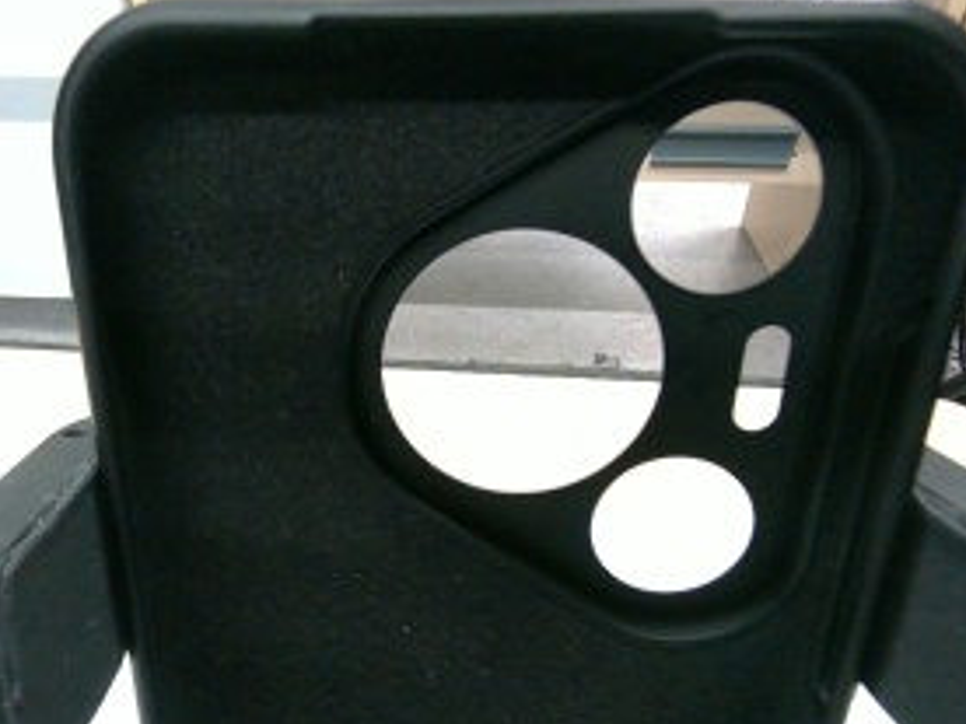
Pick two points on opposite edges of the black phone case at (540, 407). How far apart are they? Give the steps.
Physical span ≈ 7.7 cm
Opposite edges: (96, 407), (929, 407)
Span in the image = 929 − 96 = 833 px
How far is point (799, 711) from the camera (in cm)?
8.0
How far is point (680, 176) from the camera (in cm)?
120.4
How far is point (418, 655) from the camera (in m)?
0.08
